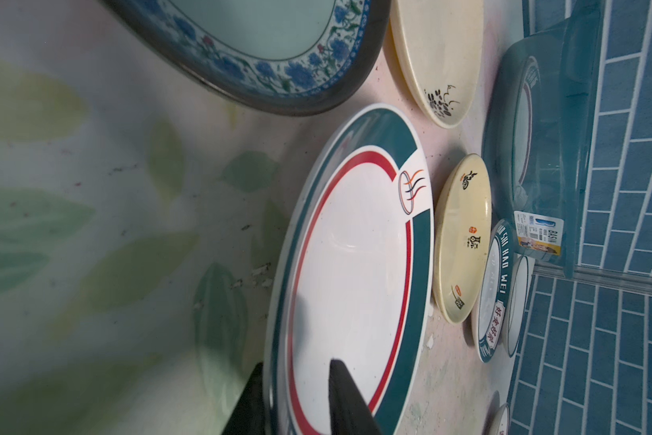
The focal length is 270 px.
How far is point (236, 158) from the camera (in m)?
0.103
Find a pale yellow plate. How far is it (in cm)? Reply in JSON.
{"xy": [464, 207], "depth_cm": 28.5}
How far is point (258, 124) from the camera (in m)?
0.108
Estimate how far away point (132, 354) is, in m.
0.085
